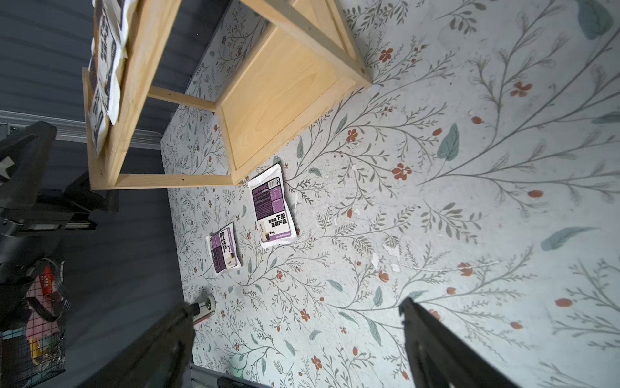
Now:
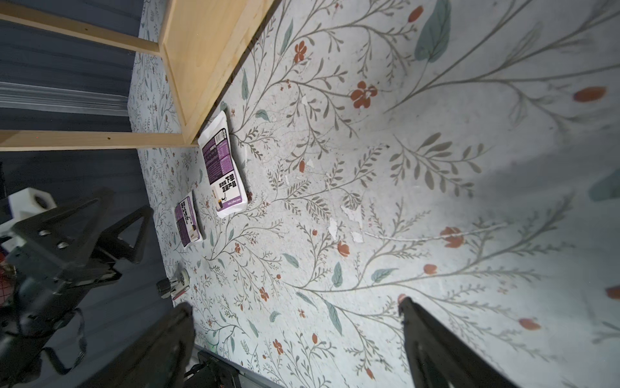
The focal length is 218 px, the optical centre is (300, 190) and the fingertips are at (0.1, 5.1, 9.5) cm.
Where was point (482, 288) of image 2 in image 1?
[486, 303]
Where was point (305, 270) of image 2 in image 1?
[349, 293]
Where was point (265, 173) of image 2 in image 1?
[315, 215]
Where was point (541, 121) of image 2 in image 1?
[513, 204]
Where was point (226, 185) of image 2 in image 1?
[276, 222]
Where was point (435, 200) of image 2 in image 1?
[453, 244]
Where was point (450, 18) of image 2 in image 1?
[459, 139]
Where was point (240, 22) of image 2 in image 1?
[303, 116]
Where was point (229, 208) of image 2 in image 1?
[276, 240]
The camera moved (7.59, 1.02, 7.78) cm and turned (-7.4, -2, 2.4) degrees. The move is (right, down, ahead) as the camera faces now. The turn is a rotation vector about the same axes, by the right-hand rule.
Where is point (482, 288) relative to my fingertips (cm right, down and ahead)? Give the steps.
Match in image 1: (486, 303)
Lens distortion: small, but non-square pixels can throw off triangulation
Estimated depth: about 12.7 cm
Right of the camera: about 10.7 cm
Down from the camera: about 5.4 cm
From the fingertips = (right, down, depth) - fingertips = (10.7, 5.4, 12.7) - (0.1, 5.1, 9.5) = (10.6, 0.3, 3.2) cm
If I closed now, would that point be between the fingertips? no
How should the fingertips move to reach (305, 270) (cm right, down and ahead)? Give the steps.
Match in image 1: (349, 293)
Lens distortion: small
Without the rotation = (349, 293) rotated by (7.4, 2, -2.4) degrees = (358, 259)
Disparity in x = 358 - 305 = 53 px
Pixels from centre = 358 - 300 = 58 px
Depth = (focal length * move right - pixels from centre * move ahead) / disparity = (218 * 7.59 - 58 * 7.78) / 53 = (1654.62 - 451.24) / 53 = 1203.38 / 53 = 22.7 cm
Right of the camera: about 0.6 cm
Down from the camera: about 7.8 cm
From the fingertips = (right, down, depth) - fingertips = (0.6, 7.8, 22.7) - (0.1, 5.1, 9.5) = (0.5, 2.7, 13.2) cm
If I closed now, would that point be between the fingertips? no
